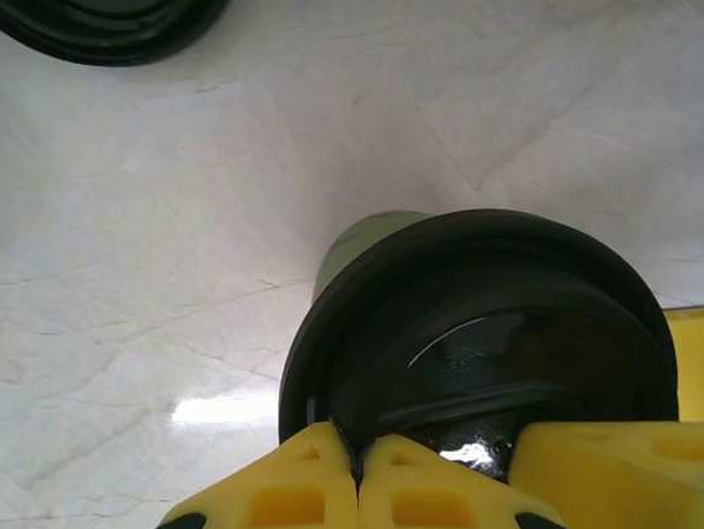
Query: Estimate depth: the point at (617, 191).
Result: 21.1 centimetres
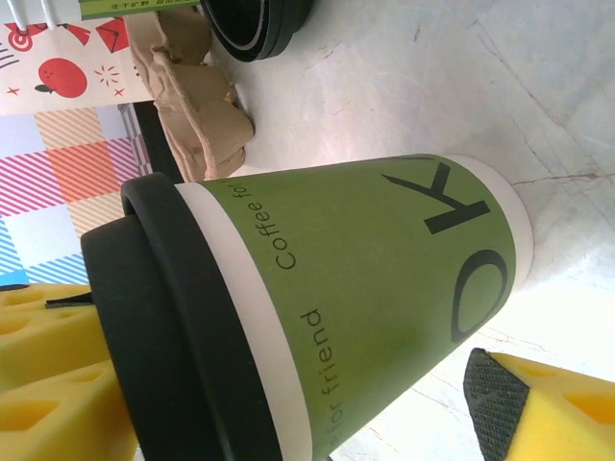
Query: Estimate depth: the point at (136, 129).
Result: 50.3 centimetres
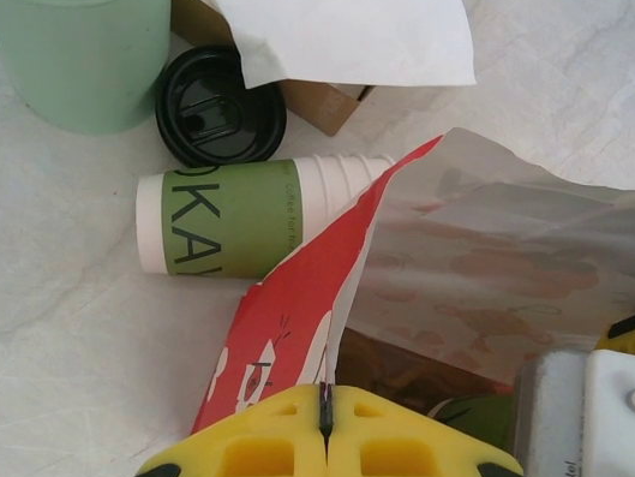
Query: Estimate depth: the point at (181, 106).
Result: 32.5 centimetres
